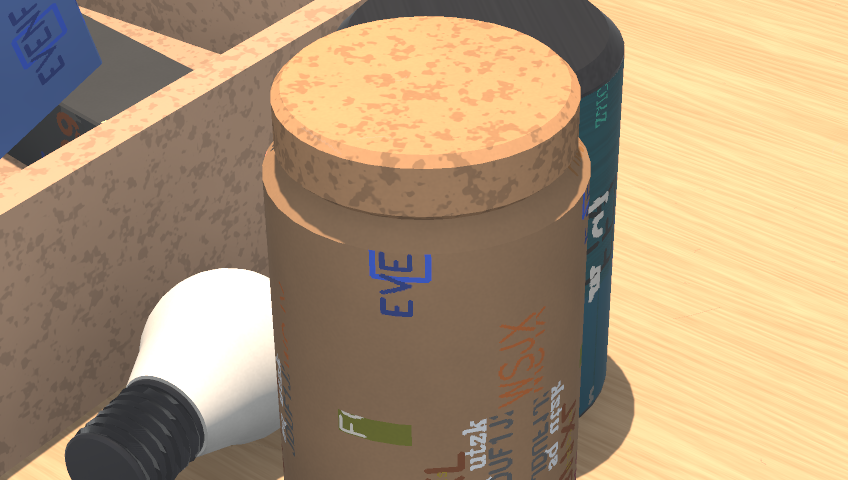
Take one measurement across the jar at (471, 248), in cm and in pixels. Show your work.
True size ~ 6.8 cm
Edge pixels: (267, 248), (586, 248)
Apparent size = 586 - 267 = 319 px
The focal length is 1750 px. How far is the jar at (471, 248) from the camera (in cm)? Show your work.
Distance from the camera = focal length * true size / apparent size = 1750 * 6.8 / 319 = 37.3 cm
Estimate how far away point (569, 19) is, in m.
0.45
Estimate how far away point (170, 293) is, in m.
0.46
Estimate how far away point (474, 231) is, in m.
0.35
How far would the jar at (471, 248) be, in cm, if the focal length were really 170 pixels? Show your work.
Distance from the camera = focal length * true size / apparent size = 170 * 6.8 / 319 = 3.6 cm
